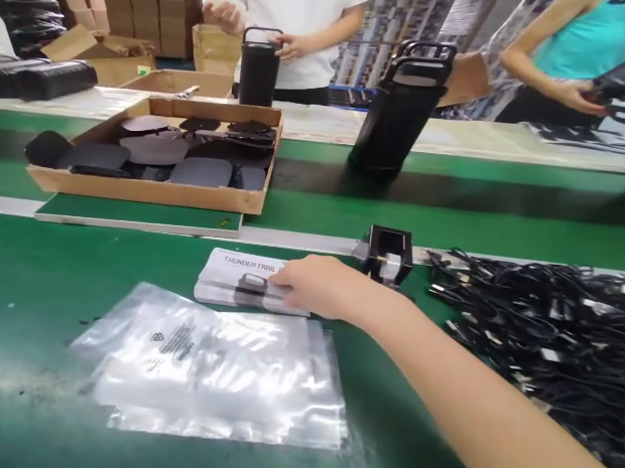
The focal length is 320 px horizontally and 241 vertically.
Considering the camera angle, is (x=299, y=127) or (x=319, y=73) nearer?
(x=299, y=127)

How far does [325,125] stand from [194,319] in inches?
28.39

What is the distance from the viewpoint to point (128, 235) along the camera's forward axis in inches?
16.12

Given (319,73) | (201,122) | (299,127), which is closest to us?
(201,122)

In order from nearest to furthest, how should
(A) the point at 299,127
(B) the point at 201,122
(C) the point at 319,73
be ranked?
(B) the point at 201,122
(A) the point at 299,127
(C) the point at 319,73

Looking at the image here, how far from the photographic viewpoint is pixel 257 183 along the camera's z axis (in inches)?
18.86

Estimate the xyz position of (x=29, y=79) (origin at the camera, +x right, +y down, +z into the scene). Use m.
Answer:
(-0.742, -0.533, 0.635)

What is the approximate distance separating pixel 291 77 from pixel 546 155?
2.381ft

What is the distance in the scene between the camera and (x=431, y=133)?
3.107ft

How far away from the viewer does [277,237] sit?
469mm

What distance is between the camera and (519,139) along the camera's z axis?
97.3 centimetres

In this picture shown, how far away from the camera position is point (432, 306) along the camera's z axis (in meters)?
0.429

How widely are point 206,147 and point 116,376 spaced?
16.04 inches

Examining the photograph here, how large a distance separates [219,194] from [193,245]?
0.100 meters

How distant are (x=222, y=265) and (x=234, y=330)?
3.61 inches

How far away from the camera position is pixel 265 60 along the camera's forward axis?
0.694 metres

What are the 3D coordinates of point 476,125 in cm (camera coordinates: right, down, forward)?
(50.7, -45.9, 104.2)

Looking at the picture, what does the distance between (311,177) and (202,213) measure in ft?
1.146

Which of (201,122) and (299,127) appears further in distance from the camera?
(299,127)

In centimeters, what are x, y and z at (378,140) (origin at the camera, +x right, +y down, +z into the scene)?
(12.3, -23.8, 60.2)

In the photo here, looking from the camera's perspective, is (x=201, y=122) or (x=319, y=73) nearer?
(x=201, y=122)

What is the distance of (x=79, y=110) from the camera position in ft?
2.289

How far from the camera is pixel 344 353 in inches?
14.08
